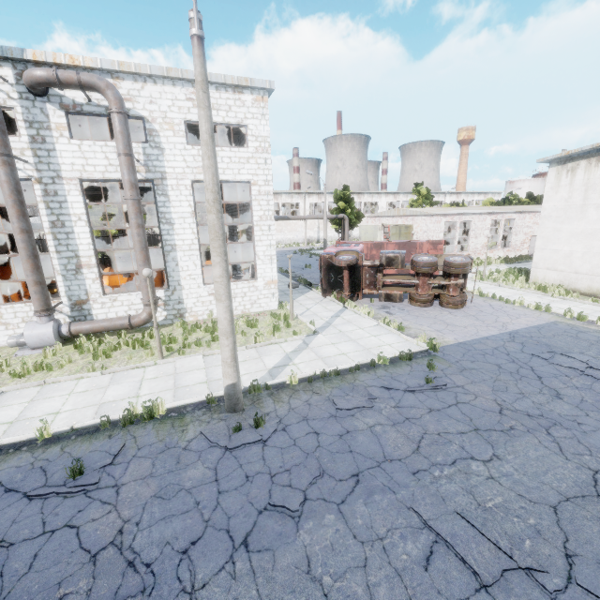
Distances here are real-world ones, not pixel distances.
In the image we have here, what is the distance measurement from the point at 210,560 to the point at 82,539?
2.26 meters

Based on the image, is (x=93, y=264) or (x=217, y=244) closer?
(x=217, y=244)

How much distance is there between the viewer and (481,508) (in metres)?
5.22

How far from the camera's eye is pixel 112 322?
43.8 feet

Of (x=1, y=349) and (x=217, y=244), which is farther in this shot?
(x=1, y=349)

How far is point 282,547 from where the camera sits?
4.75 meters

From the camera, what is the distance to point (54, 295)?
2066cm

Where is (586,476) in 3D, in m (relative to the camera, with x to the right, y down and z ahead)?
(5.56, 3.43, 5.82)

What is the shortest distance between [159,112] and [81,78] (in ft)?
9.37

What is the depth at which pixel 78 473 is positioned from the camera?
20.3 ft

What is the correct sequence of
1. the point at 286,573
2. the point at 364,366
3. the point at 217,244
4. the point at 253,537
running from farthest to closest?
the point at 364,366
the point at 217,244
the point at 253,537
the point at 286,573

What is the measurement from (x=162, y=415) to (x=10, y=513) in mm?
3142

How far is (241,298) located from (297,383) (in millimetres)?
8156

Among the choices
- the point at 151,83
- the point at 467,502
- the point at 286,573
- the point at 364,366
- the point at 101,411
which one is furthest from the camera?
the point at 151,83

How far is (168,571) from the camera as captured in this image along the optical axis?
4465mm

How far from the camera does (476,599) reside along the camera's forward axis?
159 inches

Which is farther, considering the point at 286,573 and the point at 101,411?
the point at 101,411

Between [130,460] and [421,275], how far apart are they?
50.0 ft

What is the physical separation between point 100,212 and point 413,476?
2191 inches

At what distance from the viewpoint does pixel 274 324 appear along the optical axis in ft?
45.4

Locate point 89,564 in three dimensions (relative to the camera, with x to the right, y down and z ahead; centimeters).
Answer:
(-322, 405, 459)

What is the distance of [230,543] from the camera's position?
4.83 meters

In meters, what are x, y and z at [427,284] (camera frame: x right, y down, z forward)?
(7.16, -0.87, 16.78)
